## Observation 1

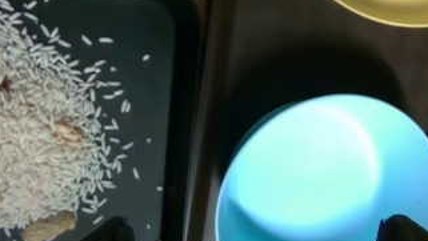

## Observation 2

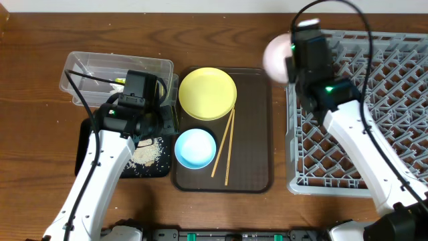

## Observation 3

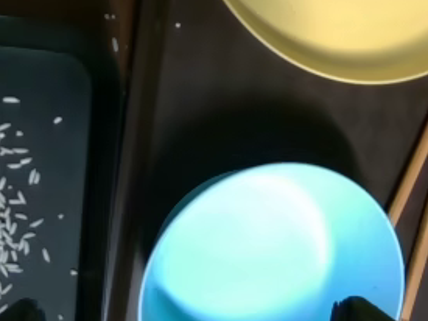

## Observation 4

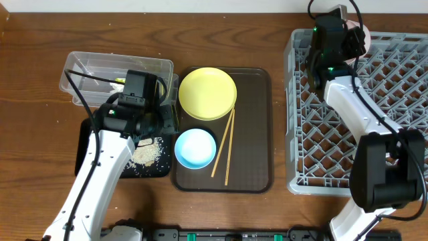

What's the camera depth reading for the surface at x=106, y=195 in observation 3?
Approx. 236mm.
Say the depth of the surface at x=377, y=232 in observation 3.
Approx. 236mm.
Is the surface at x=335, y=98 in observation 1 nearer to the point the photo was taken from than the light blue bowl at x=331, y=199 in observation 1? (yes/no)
Yes.
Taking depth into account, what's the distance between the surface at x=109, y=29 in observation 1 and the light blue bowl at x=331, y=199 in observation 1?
Approx. 160mm.
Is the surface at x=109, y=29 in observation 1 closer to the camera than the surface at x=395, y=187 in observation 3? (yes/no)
Yes.
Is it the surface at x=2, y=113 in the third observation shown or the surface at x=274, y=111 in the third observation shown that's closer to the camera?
The surface at x=2, y=113 in the third observation shown.
